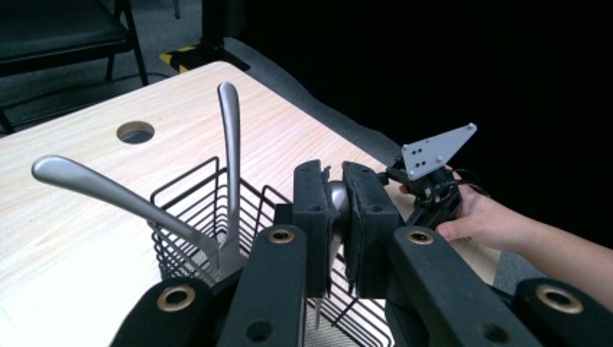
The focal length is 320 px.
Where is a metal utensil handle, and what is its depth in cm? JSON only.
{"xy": [58, 171], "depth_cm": 18.3}
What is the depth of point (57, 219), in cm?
34.3
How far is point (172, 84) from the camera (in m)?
0.542
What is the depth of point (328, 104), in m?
1.500
